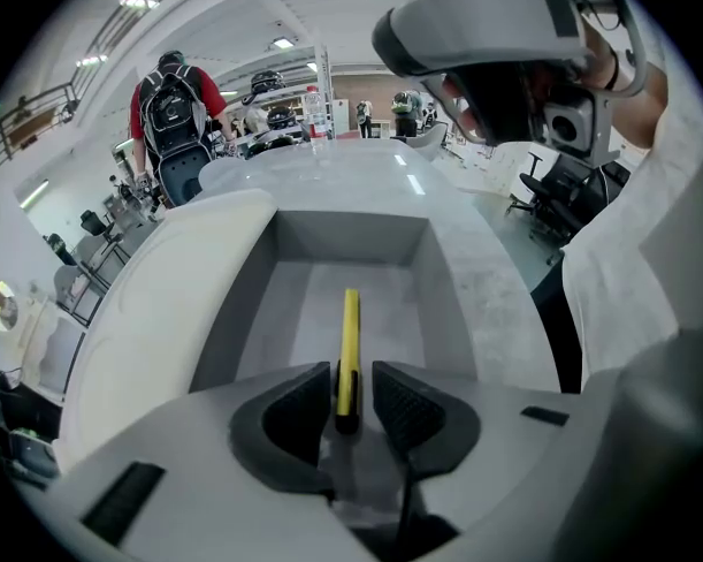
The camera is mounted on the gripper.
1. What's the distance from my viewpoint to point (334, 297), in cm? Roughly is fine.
15
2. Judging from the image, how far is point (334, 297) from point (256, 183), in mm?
413
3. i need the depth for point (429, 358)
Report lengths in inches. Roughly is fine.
4
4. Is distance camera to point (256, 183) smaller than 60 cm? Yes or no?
Yes
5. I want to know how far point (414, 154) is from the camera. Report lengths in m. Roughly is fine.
0.46
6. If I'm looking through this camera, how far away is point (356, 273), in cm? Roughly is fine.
17
